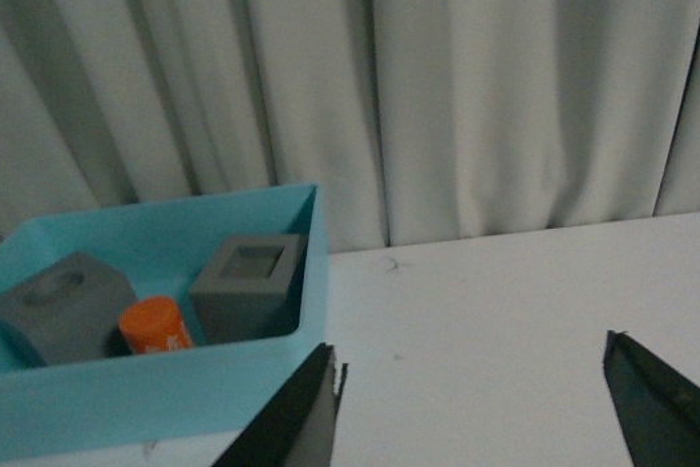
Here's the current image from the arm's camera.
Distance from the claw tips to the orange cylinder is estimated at 401 mm.
